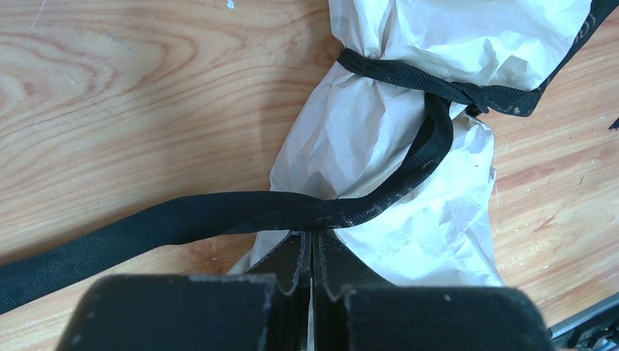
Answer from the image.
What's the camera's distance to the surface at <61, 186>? I'd estimate 4.9 inches.
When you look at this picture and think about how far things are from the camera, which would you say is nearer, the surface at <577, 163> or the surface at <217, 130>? It looks like the surface at <217, 130> is nearer.
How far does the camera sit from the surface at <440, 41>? 4.1 inches or so.
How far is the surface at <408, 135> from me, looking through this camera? Close to 4.6 inches.
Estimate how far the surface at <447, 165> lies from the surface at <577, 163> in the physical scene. Just about 7.4 inches.
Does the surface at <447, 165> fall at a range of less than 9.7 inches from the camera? Yep.
